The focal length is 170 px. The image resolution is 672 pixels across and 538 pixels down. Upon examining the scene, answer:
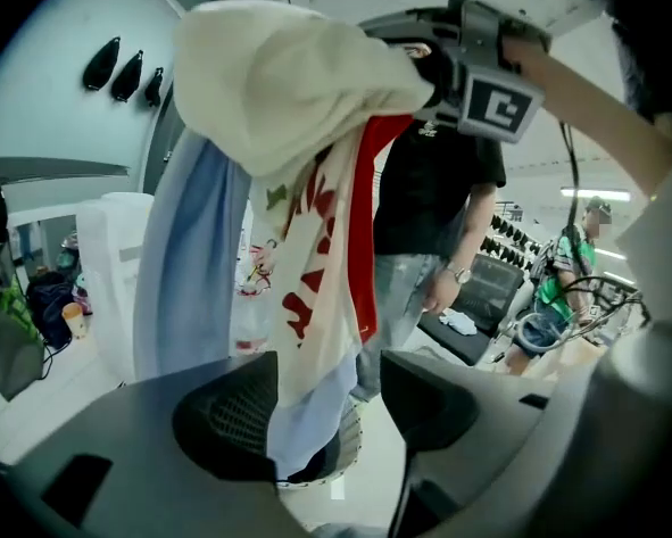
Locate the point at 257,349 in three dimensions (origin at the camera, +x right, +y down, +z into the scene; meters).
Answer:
(-0.394, 0.411, 0.776)

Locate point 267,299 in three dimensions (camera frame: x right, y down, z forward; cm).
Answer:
(-34.2, 15.6, 82.0)

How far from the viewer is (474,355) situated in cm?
74.4

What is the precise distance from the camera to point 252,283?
30.67 inches

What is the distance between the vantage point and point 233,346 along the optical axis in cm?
72.5

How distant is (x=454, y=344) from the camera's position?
82.8cm

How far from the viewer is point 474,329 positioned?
0.95 m

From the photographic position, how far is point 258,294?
778 mm

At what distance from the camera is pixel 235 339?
712 millimetres

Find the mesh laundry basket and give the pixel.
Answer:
(345,457)

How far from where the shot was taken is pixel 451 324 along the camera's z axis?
97.5cm
